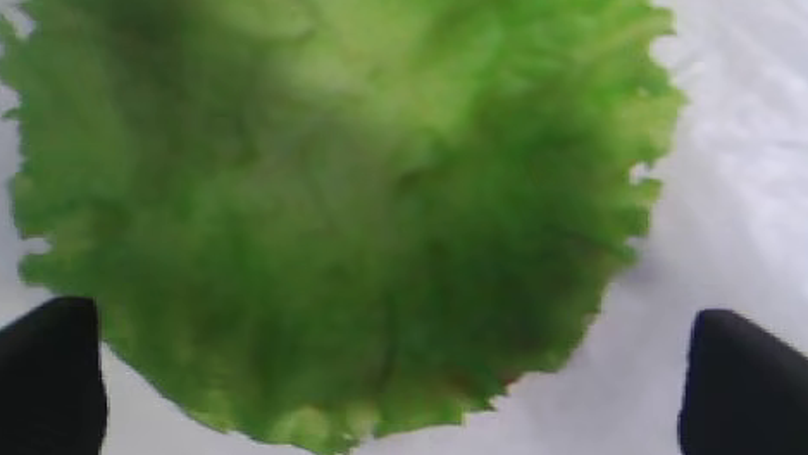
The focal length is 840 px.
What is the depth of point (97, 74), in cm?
14.6
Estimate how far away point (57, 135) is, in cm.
15.0
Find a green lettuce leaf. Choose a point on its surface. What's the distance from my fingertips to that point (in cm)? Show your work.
Where the fingertips would meet: pixel (403, 346), depth ≈ 12.2 cm
Green lettuce leaf: pixel (345, 97), depth ≈ 14.1 cm
Ahead = object depth - fingertip depth = 14.1 - 12.2 = 1.9 cm
Right of the fingertips ≈ -1.0 cm
Down from the fingertips ≈ -3.8 cm
Distance = √(ahead² + right² + down²) = √(1.9² + (-1.0)² + (-3.8)²) = 4.4 cm
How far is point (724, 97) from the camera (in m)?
0.15
